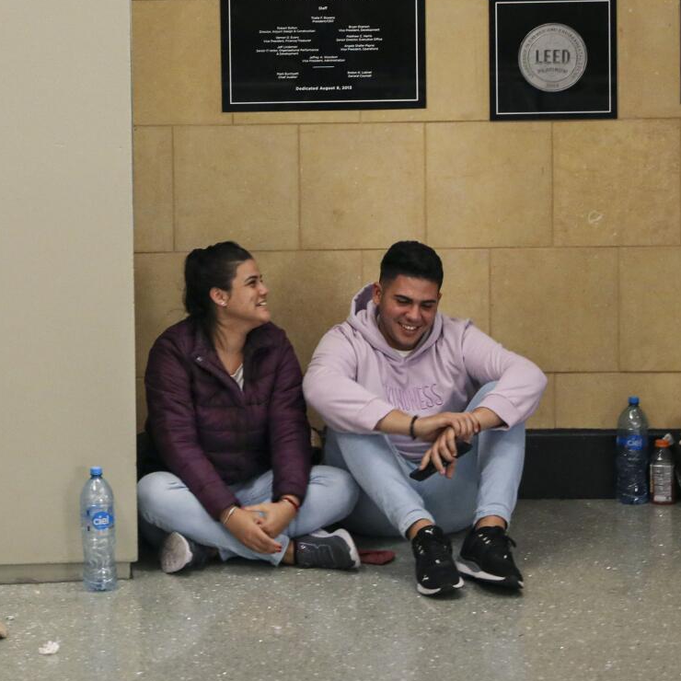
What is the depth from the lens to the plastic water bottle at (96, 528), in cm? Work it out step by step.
Edge pixels: (96, 466), (99, 591)
True size across the view ≈ 33.6 cm
Size in the image = √((99 - 96)² + (591 - 466)²) = 125 px
Focal length ≈ 1620 px
Depth = focal length × true size / size in the image = 1620 × 33.6 / 125 = 435.5 cm
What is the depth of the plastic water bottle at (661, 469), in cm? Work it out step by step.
Edge pixels: (662, 436), (662, 504)
True size across the view ≈ 21.3 cm
Size in the image = 504 - 436 = 68 px
Depth = focal length × true size / size in the image = 1620 × 21.3 / 68 = 507.4 cm
